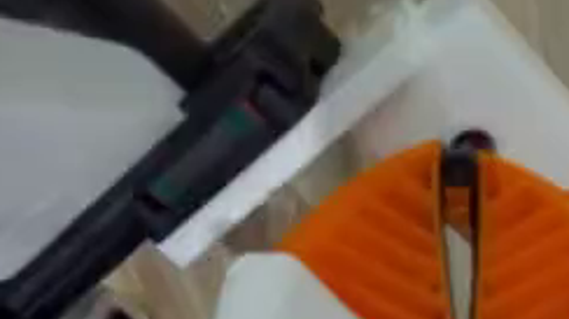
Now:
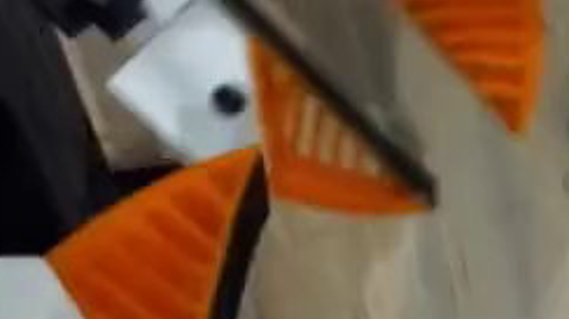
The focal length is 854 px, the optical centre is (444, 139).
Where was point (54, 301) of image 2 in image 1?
on the gripper
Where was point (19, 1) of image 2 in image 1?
out of view
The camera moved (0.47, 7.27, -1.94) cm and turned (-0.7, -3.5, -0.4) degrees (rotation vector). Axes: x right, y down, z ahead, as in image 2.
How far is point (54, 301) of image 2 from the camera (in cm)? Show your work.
Match in image 1: it moves with the camera, so can't triangulate
Depth: about 12.6 cm
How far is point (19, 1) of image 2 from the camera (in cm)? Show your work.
Match in image 1: out of view, so can't triangulate
Depth: about 125.9 cm
